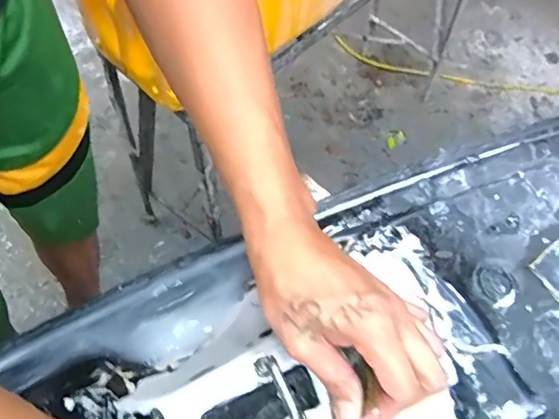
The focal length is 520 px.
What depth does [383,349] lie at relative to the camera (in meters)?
0.297

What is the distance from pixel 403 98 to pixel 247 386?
142.7 centimetres

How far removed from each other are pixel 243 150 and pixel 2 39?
30.7 centimetres

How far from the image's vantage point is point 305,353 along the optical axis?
0.312 m

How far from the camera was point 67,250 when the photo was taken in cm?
86.0

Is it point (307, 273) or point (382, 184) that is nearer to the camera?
point (307, 273)

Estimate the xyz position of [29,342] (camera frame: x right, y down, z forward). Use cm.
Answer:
(-19.3, 10.3, 38.1)

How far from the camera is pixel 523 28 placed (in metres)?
1.847

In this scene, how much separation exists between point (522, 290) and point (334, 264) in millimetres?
209

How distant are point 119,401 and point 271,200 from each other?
174 millimetres

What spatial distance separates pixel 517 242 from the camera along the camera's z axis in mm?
457

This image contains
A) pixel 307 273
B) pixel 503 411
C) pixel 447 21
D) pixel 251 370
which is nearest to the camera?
pixel 307 273

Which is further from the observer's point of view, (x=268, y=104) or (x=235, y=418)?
(x=235, y=418)

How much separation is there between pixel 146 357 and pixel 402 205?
9.97 inches

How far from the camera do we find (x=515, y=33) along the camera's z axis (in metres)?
1.832

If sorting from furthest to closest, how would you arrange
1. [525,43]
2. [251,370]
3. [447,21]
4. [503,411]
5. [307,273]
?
[525,43]
[447,21]
[503,411]
[251,370]
[307,273]

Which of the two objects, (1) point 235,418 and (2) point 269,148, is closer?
(2) point 269,148

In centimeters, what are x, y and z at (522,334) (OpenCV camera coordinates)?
(19.1, 10.1, 42.1)

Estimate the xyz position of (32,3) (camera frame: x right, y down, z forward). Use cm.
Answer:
(-23.9, -19.7, 49.7)

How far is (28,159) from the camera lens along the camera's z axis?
0.625m

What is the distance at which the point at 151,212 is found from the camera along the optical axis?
130.0 cm

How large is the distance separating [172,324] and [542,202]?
0.334 meters

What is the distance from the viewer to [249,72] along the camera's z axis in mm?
317
